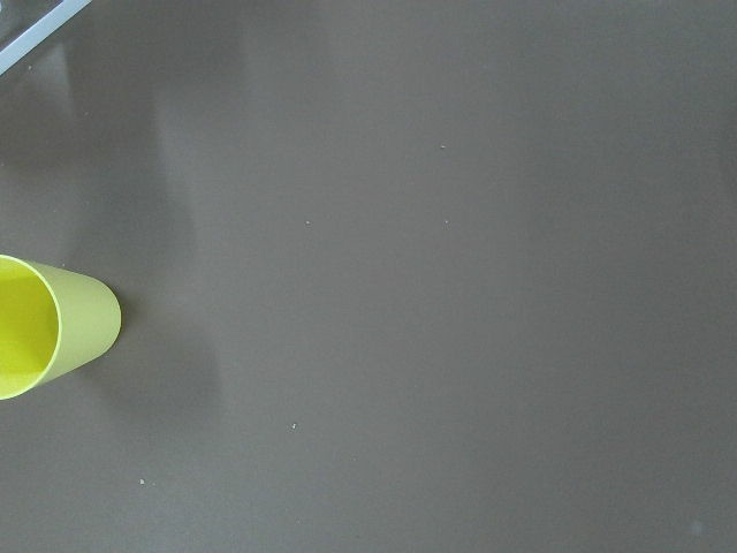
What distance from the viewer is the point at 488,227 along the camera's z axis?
343 mm

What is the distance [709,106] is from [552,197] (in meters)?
0.114

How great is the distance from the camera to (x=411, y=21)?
1.140ft

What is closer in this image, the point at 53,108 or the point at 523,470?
the point at 523,470

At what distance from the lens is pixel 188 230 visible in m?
0.353

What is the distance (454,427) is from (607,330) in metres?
0.115

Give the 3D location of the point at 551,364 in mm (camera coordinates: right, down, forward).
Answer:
(115, 54, 339)

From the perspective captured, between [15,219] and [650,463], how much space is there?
0.443 m

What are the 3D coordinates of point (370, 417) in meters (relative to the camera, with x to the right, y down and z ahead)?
(0.001, 0.088, 0.344)

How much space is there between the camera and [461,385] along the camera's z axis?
341 millimetres

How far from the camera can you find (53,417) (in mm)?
355

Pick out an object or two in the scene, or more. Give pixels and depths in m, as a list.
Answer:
- yellow cup [47,330]: 0.349 m

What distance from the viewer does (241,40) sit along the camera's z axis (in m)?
0.353

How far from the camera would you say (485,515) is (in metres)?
0.338

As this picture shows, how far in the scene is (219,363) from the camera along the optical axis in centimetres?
35.0
